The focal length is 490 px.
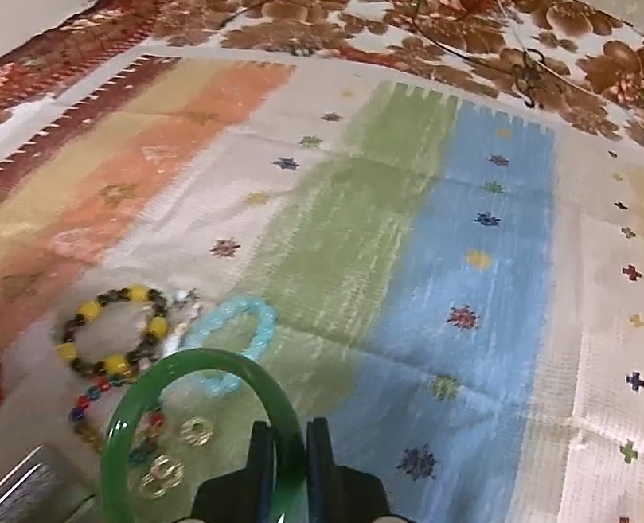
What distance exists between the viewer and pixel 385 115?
538 mm

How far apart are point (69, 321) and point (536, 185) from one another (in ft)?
1.433

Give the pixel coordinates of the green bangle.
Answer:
(165, 390)

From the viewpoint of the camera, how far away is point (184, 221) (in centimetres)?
40.2

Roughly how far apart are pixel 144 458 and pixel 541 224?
1.214 ft

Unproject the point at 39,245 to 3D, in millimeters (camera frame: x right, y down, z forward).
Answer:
(-247, -20, 380)

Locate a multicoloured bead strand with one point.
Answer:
(90, 414)

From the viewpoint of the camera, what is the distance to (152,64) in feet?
2.184

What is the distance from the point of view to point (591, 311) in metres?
0.339

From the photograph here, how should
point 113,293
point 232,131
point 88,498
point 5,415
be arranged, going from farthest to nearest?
point 232,131
point 113,293
point 5,415
point 88,498

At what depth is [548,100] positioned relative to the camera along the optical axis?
61.1 centimetres

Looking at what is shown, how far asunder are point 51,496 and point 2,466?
0.065m

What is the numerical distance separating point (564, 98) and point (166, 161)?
0.549m

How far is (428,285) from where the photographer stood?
35.2 cm

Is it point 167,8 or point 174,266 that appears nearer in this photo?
point 174,266

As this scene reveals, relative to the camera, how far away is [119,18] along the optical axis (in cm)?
81.9

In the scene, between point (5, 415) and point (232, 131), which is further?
point (232, 131)

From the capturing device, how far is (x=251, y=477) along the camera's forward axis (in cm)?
8.9

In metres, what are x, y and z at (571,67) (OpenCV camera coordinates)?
(0.411, -0.330, 0.690)
